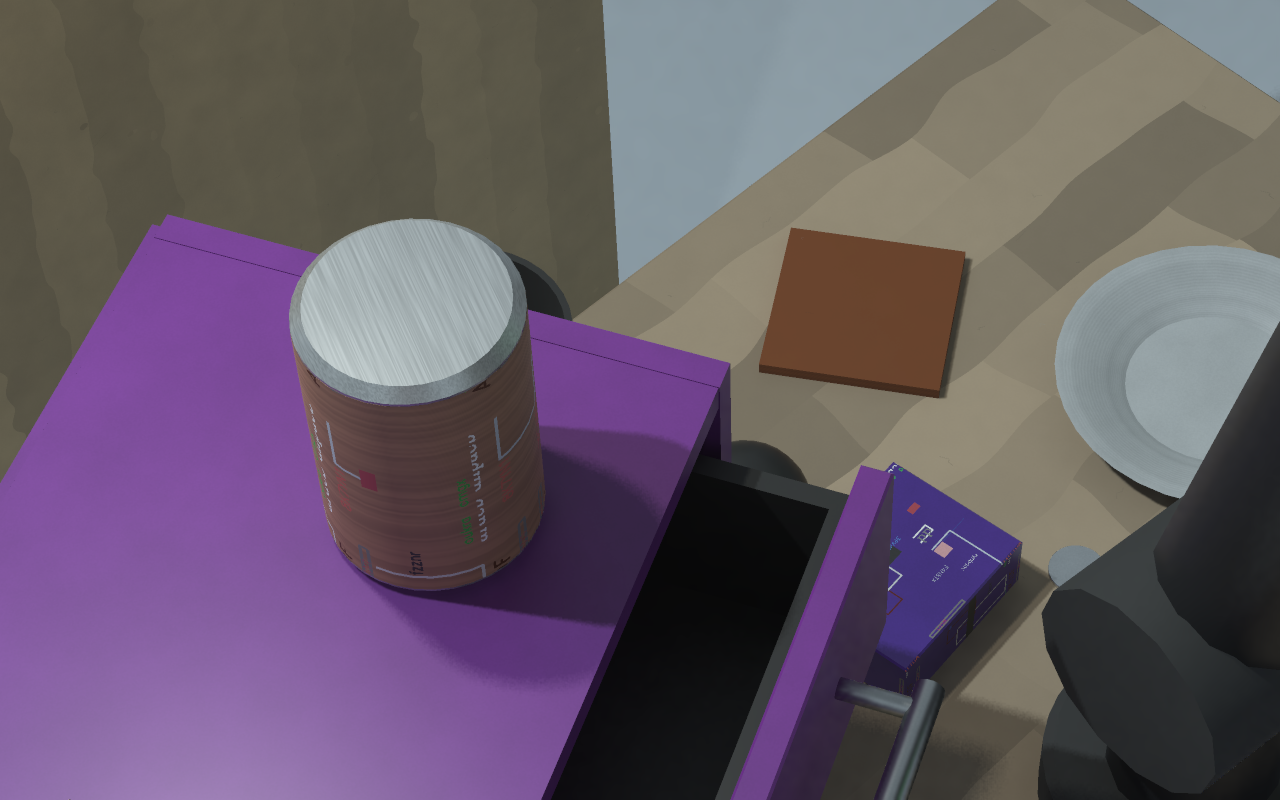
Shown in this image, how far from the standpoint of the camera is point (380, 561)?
102.4cm

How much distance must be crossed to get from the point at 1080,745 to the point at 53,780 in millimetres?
420

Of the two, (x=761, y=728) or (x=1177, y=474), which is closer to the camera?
(x=761, y=728)

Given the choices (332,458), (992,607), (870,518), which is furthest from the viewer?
(992,607)

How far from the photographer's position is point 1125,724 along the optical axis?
1136 mm

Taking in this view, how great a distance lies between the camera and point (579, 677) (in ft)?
3.327

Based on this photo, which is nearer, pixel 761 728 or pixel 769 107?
pixel 761 728

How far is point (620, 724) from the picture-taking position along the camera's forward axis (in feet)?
3.696

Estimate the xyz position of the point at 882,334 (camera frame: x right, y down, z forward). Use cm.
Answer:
(10.7, -2.9, 138.0)

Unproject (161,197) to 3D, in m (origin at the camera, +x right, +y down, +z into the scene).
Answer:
(-0.265, -0.112, 1.732)

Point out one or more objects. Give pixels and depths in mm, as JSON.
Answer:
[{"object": "can", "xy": [420, 402], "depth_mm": 950}]

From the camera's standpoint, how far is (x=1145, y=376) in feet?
4.473

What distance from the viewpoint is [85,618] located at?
103.4cm

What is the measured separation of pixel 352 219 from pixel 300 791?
3.007 ft

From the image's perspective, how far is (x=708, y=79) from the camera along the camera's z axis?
2542 mm

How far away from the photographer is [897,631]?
1.259 metres

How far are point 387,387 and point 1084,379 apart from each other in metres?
0.484

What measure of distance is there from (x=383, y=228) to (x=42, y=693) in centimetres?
19.0
